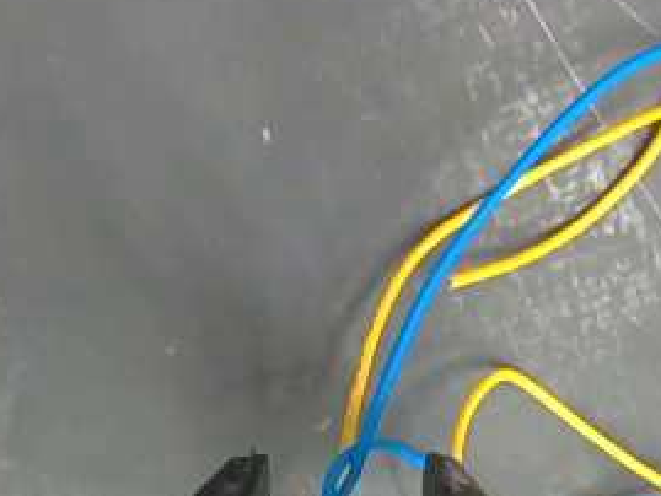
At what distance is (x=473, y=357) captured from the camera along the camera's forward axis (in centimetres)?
16.3

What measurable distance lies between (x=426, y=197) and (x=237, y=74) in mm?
35

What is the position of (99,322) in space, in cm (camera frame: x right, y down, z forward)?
(-3.7, 1.2, 15.2)

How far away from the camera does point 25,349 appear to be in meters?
0.15

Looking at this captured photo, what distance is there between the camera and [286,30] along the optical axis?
0.484 feet

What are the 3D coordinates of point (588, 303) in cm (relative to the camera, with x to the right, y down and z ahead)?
(4.4, 1.0, 16.4)

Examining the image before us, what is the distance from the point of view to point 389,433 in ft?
0.54

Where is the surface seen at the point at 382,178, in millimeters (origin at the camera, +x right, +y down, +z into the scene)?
(8, -11, 154)

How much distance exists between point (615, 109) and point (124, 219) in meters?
0.08

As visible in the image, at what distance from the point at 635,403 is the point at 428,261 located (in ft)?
0.16

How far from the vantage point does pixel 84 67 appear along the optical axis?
144 mm

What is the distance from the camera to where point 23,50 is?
14.2 cm

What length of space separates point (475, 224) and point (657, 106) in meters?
0.04

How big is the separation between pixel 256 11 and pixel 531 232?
0.185ft

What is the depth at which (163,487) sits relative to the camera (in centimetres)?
15.9

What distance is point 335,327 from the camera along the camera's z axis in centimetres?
15.8

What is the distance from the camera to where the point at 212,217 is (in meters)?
0.15
